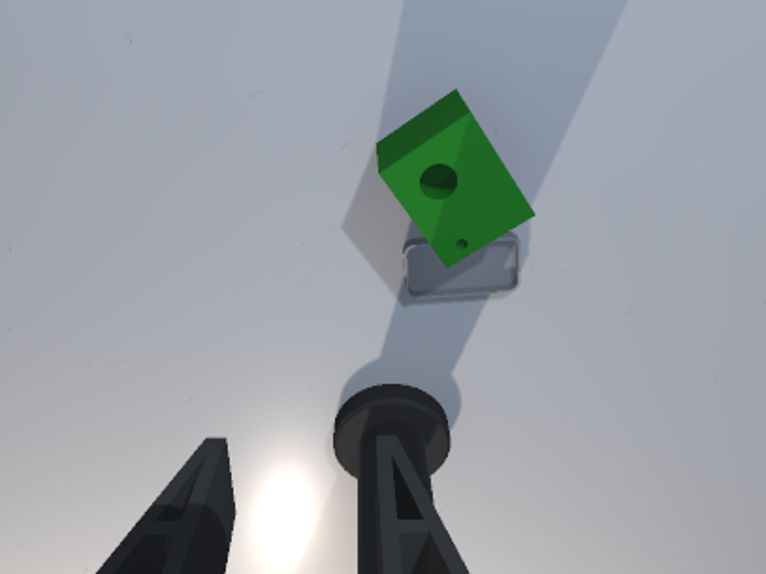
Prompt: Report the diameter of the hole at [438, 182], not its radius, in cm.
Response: 2.1 cm

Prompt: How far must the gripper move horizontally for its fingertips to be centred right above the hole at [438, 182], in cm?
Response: 6.4 cm

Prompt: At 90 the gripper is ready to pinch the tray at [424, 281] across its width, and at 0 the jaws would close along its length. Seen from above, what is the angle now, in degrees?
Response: 4°

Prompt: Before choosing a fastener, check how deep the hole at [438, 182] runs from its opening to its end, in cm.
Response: 2.5 cm

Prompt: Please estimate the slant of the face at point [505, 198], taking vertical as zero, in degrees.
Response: 90°

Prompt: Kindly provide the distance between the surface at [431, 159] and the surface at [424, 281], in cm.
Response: 11.8 cm

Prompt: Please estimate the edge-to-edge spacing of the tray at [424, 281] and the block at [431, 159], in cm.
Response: 0.6 cm

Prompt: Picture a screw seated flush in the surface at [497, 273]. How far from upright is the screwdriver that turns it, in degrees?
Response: 0°

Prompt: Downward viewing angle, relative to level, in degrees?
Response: 61°

